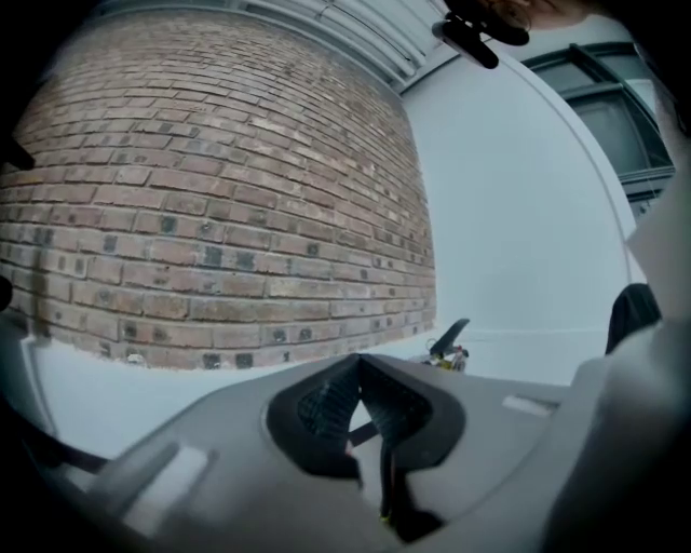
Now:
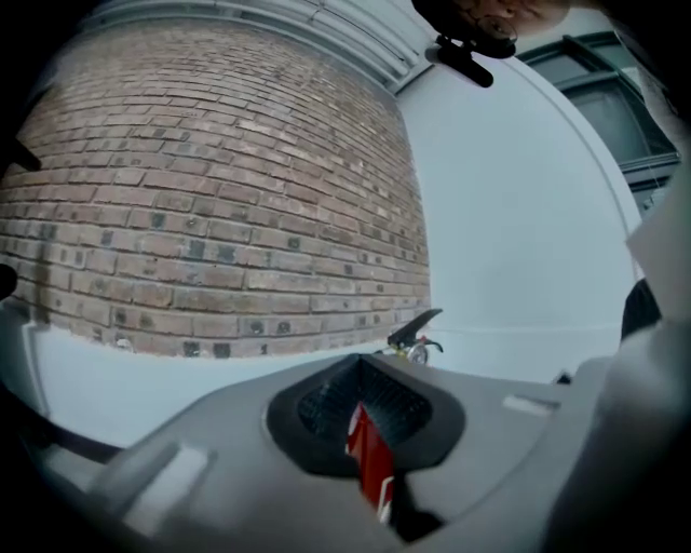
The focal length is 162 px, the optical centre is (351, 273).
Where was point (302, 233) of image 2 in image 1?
[321, 239]
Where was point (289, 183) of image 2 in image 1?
[306, 186]
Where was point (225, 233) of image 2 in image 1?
[243, 239]
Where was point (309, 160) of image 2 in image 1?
[324, 162]
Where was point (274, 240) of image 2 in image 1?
[294, 246]
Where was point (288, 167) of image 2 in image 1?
[304, 170]
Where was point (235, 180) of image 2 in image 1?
[251, 182]
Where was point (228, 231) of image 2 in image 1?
[246, 237]
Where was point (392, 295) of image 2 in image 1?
[402, 298]
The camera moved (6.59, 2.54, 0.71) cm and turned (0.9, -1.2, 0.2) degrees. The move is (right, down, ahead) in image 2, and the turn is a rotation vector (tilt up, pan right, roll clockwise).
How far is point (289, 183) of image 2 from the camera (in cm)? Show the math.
Same point in image 1: (306, 186)
Lens distortion: too large to triangulate
Depth ≈ 45.7 cm
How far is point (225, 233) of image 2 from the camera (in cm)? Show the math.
Same point in image 1: (243, 239)
Lens distortion: too large to triangulate
Depth ≈ 34.2 cm
